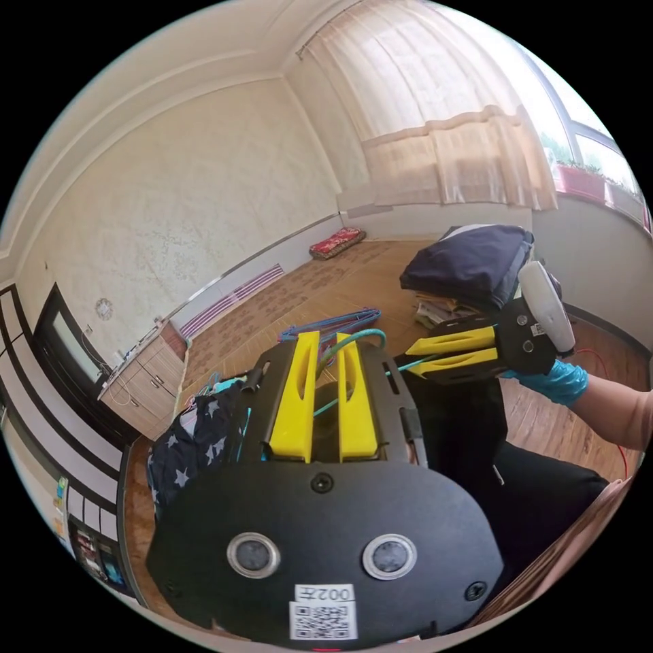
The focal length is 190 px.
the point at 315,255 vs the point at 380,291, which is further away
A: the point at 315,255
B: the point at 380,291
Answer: A
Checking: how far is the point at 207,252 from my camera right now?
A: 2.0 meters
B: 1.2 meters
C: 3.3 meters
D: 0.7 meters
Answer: A
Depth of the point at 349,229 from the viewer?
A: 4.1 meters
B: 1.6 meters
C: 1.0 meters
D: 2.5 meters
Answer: D
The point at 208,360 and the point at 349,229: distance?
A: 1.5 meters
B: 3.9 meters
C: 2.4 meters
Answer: C
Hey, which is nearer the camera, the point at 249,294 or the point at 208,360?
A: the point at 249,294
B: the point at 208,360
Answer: B
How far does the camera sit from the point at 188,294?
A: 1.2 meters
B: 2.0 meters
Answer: B
